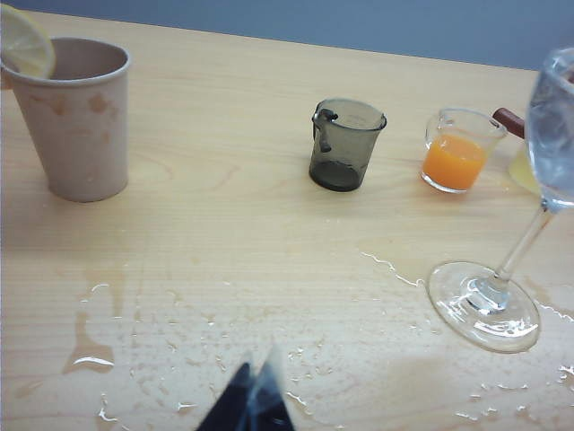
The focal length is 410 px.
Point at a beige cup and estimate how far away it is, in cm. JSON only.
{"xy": [76, 118], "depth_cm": 24.5}
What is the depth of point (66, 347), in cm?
20.7
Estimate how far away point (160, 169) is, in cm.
33.6
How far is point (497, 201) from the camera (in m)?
0.381
